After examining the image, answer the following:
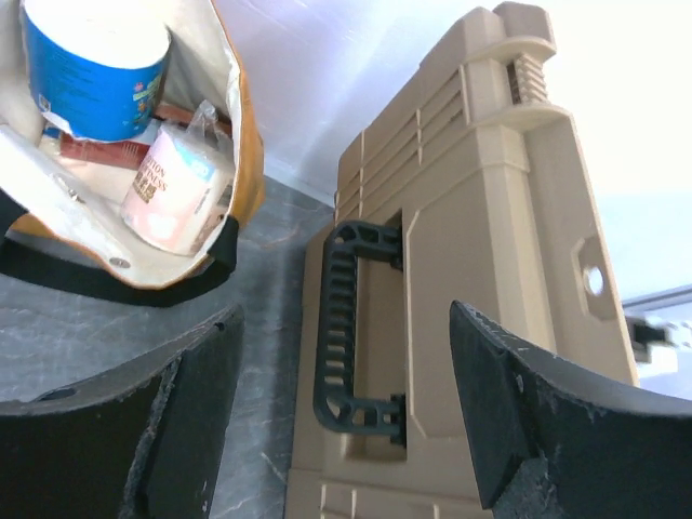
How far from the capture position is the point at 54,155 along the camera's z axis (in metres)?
0.464

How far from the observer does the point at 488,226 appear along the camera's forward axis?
229 mm

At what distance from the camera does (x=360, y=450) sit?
0.968ft

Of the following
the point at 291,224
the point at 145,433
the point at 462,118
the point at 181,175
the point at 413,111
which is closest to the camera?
the point at 145,433

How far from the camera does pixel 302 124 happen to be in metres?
0.586

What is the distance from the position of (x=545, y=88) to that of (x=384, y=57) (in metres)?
0.270

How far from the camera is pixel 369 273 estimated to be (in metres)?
0.341

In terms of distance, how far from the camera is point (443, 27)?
43.9 centimetres

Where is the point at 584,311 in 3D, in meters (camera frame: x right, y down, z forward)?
(0.111, 0.025, 0.201)

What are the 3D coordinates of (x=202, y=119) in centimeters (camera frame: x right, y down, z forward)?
(-14.2, -13.4, 40.0)

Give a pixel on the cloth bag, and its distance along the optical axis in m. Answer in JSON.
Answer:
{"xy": [65, 215], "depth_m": 0.288}

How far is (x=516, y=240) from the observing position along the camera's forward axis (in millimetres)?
220

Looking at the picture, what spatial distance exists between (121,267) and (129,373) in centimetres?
24.1

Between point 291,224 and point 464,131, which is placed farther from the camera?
point 291,224

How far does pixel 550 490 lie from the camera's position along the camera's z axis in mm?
75

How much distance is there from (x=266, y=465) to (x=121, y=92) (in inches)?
16.71

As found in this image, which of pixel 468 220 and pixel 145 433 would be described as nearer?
pixel 145 433

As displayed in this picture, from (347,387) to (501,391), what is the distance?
16.7cm
